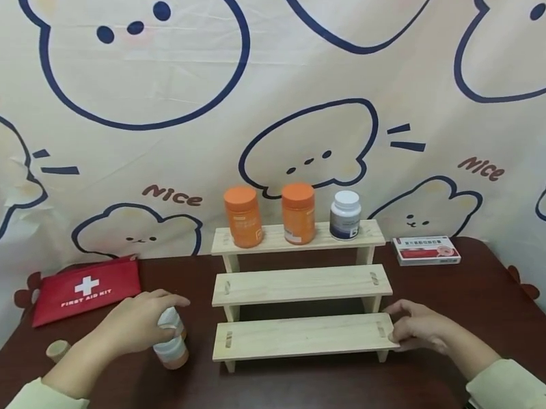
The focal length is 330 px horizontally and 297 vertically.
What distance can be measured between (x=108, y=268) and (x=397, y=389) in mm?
607

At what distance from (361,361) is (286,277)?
0.652ft

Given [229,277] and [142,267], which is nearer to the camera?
[229,277]

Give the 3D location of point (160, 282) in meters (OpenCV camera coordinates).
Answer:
(-0.243, 0.189, 0.731)

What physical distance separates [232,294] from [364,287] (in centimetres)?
21.5

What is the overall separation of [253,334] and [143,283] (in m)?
0.31

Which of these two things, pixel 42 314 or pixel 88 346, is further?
pixel 42 314

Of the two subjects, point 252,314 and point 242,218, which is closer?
point 242,218

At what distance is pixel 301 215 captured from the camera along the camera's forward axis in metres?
0.51

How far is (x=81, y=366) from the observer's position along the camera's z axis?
37.1cm

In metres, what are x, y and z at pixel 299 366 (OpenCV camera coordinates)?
(0.045, 0.304, 0.558)

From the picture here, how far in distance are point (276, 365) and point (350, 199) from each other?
0.33 metres

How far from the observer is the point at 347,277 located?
0.56m

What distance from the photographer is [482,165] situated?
2.034ft

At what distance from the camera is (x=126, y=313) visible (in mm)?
427

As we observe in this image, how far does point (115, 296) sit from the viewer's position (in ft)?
2.22

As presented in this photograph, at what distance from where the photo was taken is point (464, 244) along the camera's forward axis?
74.9 cm

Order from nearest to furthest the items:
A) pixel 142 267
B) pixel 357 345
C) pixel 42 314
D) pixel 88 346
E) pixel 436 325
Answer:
pixel 88 346 → pixel 436 325 → pixel 357 345 → pixel 42 314 → pixel 142 267

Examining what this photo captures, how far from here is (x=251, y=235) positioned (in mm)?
538

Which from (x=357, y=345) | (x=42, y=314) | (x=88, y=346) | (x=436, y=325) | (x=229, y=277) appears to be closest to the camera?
(x=88, y=346)

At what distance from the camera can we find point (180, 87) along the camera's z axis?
18.77 inches

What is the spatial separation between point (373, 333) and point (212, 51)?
0.53 m

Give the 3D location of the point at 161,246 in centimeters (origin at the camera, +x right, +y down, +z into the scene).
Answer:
(-24.9, 10.4, 75.1)
